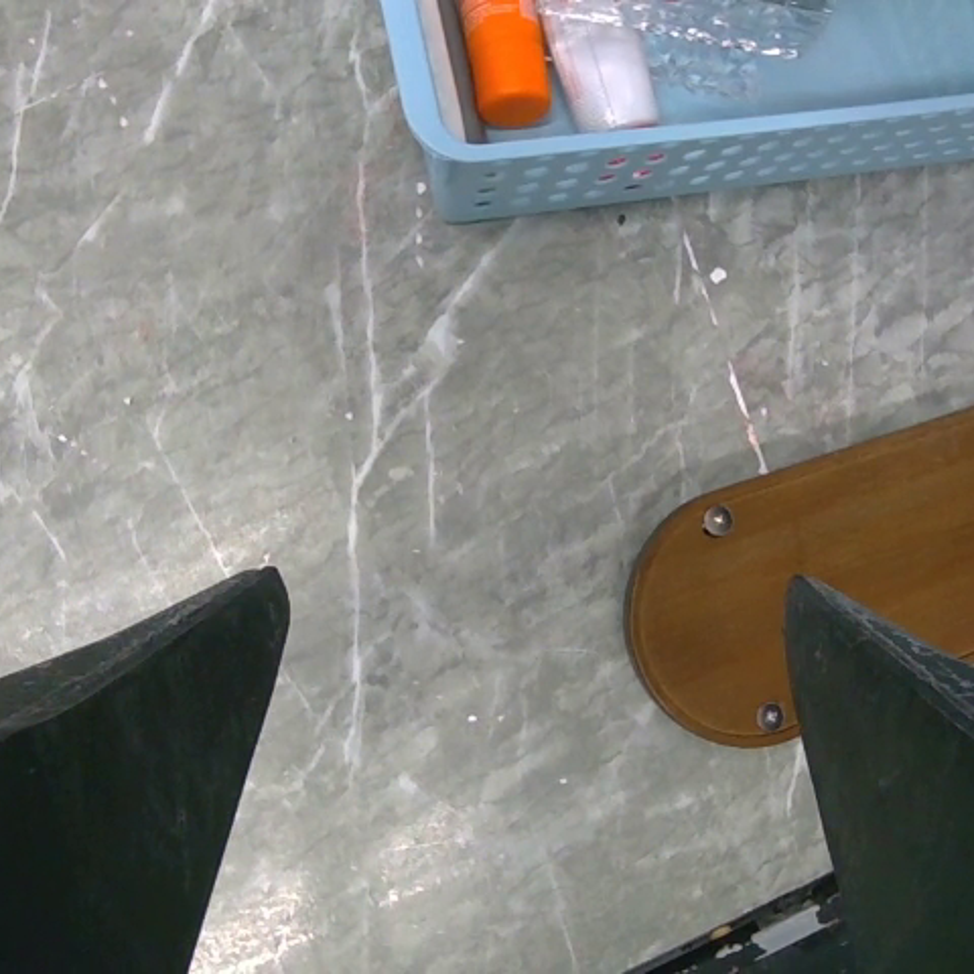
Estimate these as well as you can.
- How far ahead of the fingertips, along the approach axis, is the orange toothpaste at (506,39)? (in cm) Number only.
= 26.1
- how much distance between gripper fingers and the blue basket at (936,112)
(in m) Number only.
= 0.259
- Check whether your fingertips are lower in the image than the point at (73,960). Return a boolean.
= False
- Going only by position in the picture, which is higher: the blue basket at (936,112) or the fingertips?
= The blue basket at (936,112)
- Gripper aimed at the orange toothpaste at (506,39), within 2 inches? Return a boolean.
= True
